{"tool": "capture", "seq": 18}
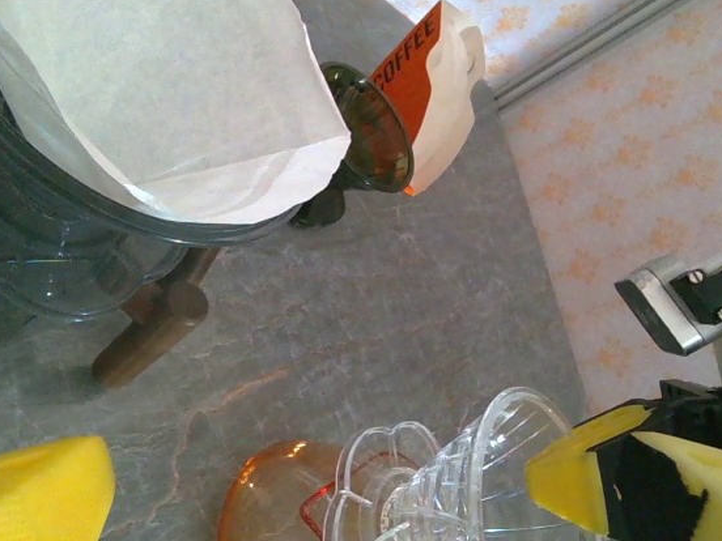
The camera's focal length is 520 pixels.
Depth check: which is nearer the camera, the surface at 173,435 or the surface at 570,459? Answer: The surface at 570,459.
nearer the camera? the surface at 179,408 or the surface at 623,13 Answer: The surface at 179,408.
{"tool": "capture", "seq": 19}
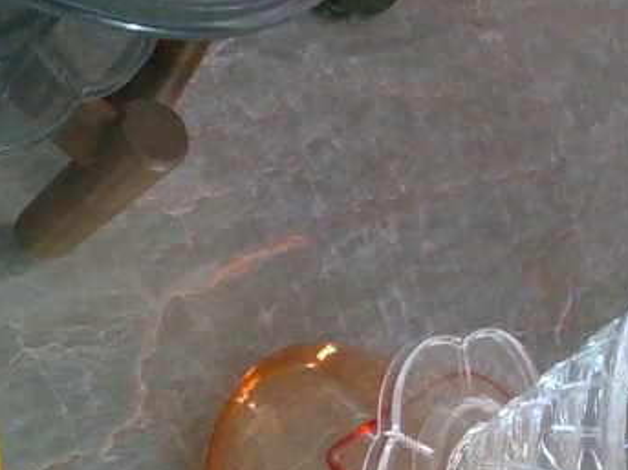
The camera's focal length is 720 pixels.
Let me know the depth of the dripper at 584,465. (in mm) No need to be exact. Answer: Approximately 156 mm.
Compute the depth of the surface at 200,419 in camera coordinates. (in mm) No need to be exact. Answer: Approximately 274 mm.
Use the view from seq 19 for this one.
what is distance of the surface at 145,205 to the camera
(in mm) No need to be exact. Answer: Approximately 275 mm.
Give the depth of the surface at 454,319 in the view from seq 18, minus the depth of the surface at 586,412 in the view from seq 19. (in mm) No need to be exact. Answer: 369 mm.
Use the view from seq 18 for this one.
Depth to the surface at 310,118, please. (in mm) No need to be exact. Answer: Approximately 146 mm.
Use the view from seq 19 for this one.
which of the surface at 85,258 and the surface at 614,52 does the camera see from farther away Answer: The surface at 614,52.
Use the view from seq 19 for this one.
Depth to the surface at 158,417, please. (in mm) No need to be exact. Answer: Approximately 263 mm.
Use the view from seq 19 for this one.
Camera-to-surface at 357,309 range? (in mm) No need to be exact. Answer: Approximately 336 mm.
